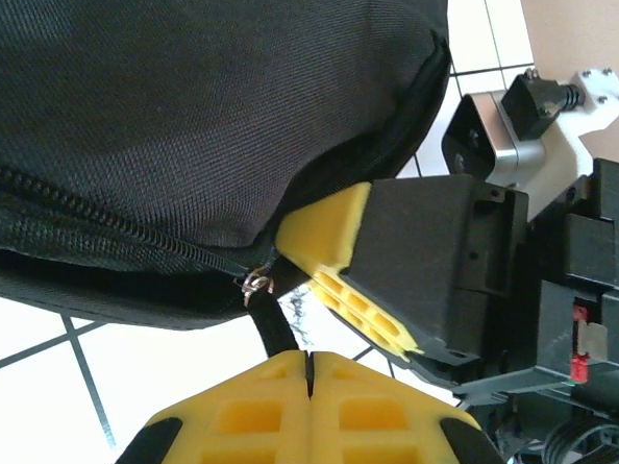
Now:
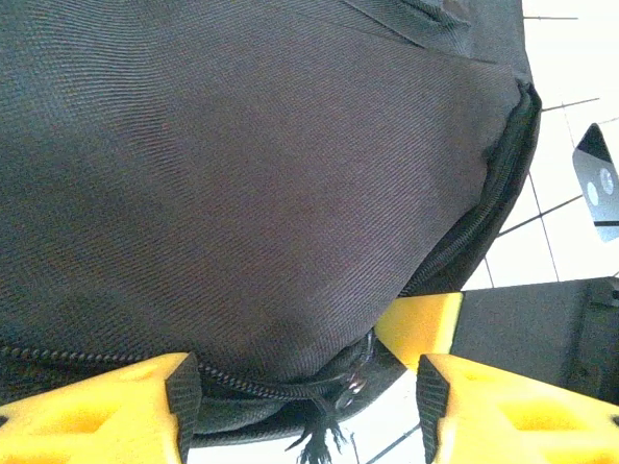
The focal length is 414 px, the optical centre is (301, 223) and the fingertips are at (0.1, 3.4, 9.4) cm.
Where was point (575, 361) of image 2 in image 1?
[466, 241]
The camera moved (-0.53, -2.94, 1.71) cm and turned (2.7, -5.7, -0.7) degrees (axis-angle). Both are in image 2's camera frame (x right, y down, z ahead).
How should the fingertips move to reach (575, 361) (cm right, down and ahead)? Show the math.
Same point in image 1: (466, 241)
Lens distortion: small
Corrected for the turn = (466, 241) rotated by (-2.7, 5.7, 0.7) degrees = (516, 264)
Disparity in y = 264 - 361 = -97 px
Pixels from centre = 264 - 223 = 41 px
Depth = (focal length * move down - pixels from centre * move ahead) / disparity = (414 * (-2.94) - 41 * 1.71) / (-97) = (-1217.16 - 70.11) / (-97) = -1287.27 / (-97) = 13.3 cm
Right of the camera = (x - centre x) * depth / focal length = (575 - 301) * 13.3 / 414 = 8.8 cm
Down from the camera = (y - centre y) * depth / focal length = (361 - 223) * 13.3 / 414 = 4.4 cm
From the fingertips = (right, down, depth) - fingertips = (8.8, 4.4, 13.3) - (0.1, 3.4, 9.4) = (8.7, 1.0, 3.9) cm
Between the fingers? no
